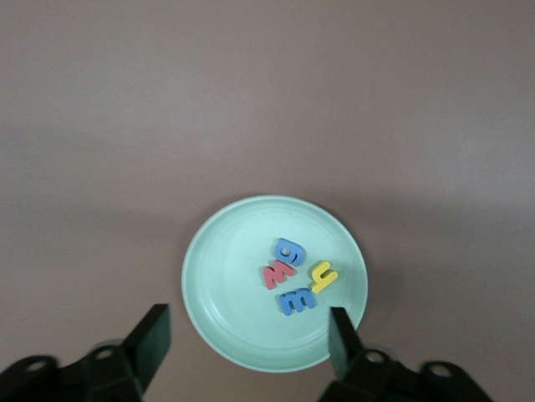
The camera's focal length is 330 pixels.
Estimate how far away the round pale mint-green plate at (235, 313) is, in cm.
37.1
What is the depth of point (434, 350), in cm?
37.4
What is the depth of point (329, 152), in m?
0.351
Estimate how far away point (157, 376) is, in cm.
40.1
